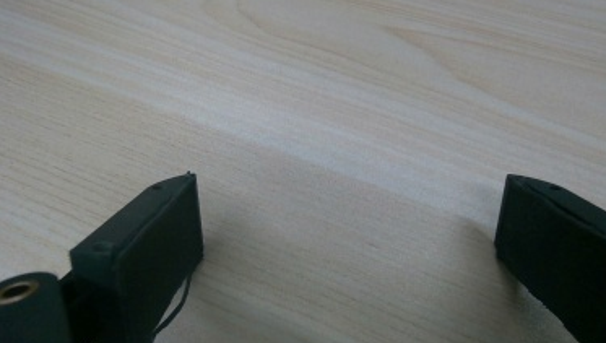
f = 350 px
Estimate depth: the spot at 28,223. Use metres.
0.108 m
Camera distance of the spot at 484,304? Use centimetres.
9.3 cm
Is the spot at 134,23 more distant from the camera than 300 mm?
no
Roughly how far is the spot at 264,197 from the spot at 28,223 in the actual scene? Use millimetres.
71 mm
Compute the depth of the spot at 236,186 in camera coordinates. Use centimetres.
11.2 cm
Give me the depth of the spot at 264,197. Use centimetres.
11.0 cm
